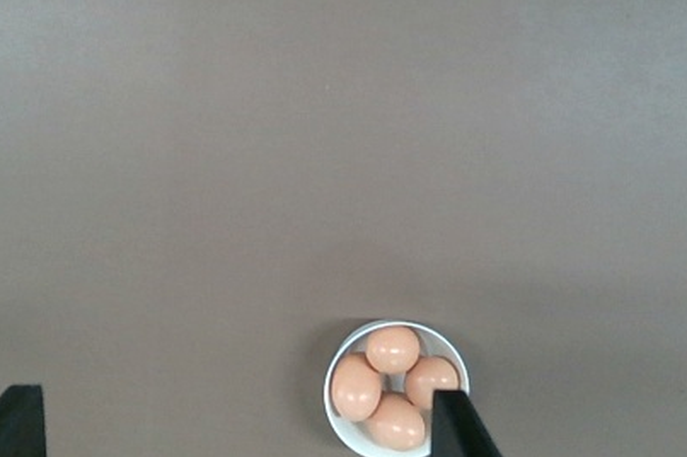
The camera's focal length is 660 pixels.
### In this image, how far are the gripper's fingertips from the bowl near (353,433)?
Approximately 41.3 cm.

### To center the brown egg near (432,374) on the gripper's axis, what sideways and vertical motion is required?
13.1 cm right, then 15.3 cm down.

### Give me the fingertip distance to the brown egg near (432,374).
approx 40.5 cm

